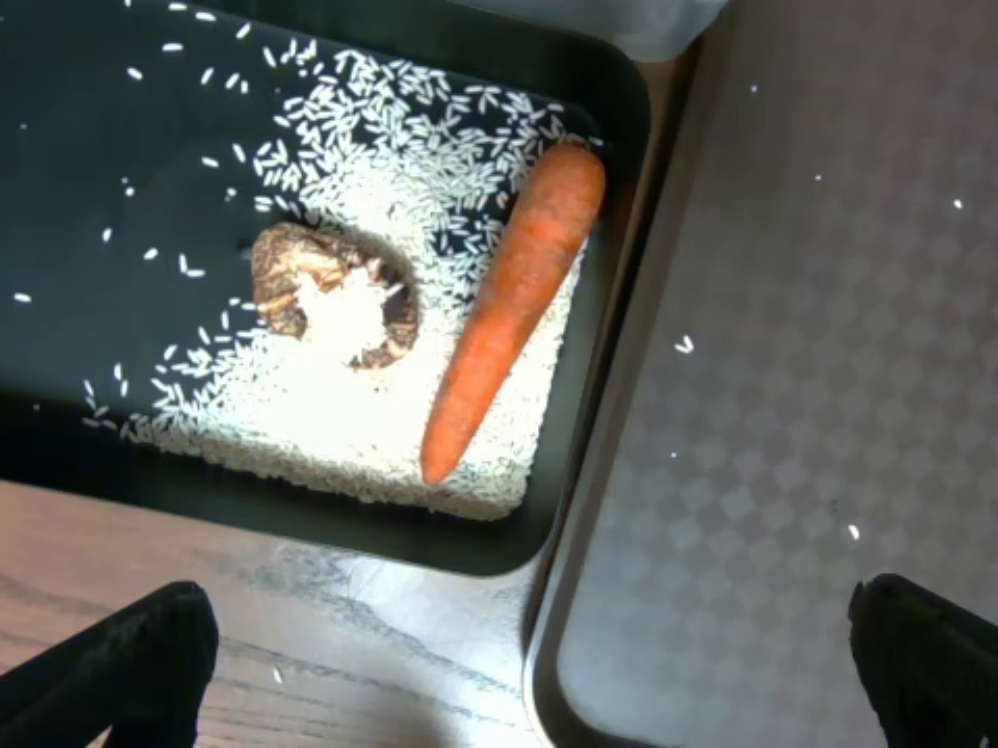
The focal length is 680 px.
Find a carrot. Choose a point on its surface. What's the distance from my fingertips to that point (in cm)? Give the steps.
Where the fingertips would meet: at (528, 613), depth ≈ 9.5 cm
Carrot: at (560, 198), depth ≈ 23.1 cm
Ahead = object depth - fingertip depth = 23.1 - 9.5 = 13.6 cm
Right of the fingertips ≈ 0.9 cm
Down from the fingertips ≈ -9.4 cm
Distance = sqrt(ahead^2 + right^2 + down^2) = sqrt(13.6^2 + 0.9^2 + (-9.4)^2) = 16.6 cm
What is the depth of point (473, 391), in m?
0.24
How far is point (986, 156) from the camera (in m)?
0.27
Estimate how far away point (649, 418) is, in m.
0.27
